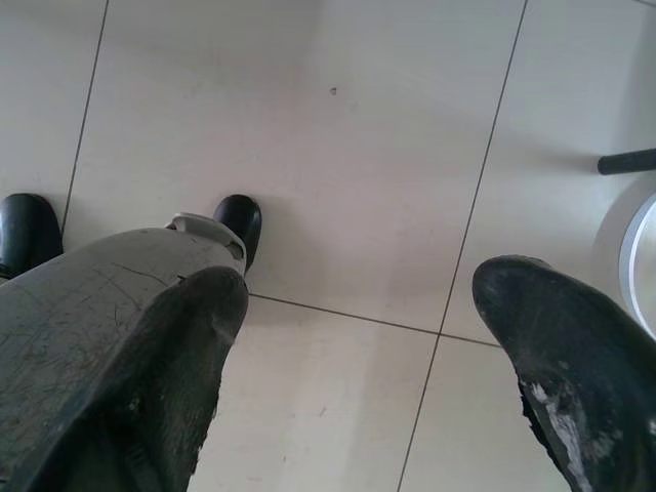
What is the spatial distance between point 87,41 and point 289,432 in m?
0.65

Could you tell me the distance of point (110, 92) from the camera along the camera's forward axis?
0.58m

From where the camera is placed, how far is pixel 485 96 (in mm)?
628

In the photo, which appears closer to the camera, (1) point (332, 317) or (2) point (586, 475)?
(2) point (586, 475)

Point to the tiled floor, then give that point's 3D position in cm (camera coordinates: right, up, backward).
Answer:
(338, 134), at (1.5, 15.7, -61.2)

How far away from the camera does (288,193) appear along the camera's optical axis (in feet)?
2.01

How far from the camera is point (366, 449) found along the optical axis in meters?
0.67

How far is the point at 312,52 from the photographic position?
59.9 centimetres

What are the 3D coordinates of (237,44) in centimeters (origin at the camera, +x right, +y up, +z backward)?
(-13.0, 28.1, -59.1)

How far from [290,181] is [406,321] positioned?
28.2cm

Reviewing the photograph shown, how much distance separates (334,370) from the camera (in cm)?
65.9

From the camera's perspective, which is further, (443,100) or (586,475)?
(443,100)

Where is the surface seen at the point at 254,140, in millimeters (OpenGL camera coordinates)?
(-107, 145, -601)

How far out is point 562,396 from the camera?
0.07 meters

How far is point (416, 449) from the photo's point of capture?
2.241 ft

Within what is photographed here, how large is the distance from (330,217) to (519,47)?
15.21 inches

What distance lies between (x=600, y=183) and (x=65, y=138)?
0.80 metres
